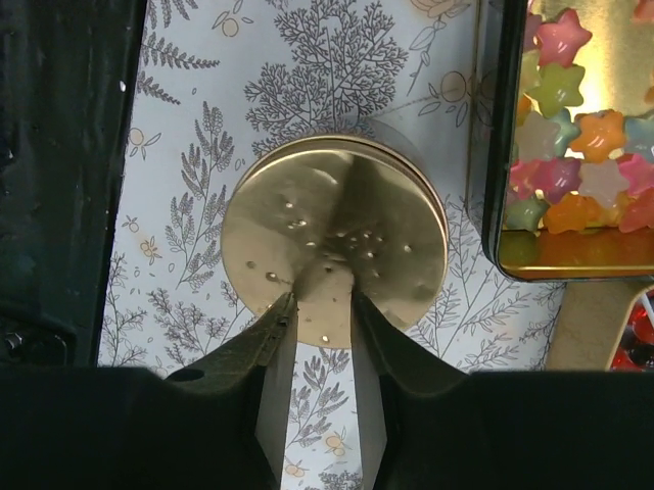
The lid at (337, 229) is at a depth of 13.8 centimeters.
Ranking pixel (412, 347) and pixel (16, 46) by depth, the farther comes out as pixel (16, 46).
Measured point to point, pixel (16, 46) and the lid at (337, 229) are 18.6 centimeters apart.
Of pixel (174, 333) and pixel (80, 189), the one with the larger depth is pixel (174, 333).
